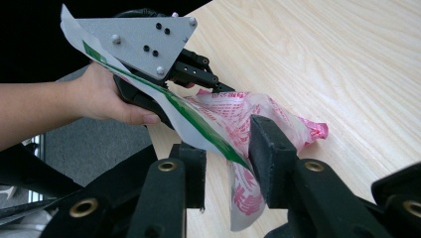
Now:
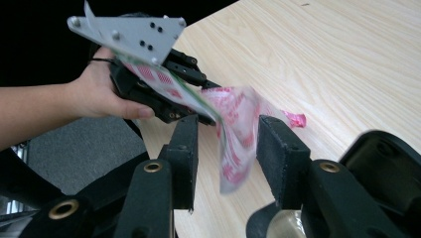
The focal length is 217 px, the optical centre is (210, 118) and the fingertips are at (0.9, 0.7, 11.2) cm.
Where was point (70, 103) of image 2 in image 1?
[73, 104]
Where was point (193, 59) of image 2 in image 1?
[204, 58]
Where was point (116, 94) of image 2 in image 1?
[120, 98]
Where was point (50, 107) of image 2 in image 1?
[52, 107]
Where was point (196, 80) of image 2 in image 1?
[206, 83]
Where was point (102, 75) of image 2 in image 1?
[105, 76]
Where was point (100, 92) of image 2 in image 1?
[103, 95]
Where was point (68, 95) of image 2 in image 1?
[70, 95]
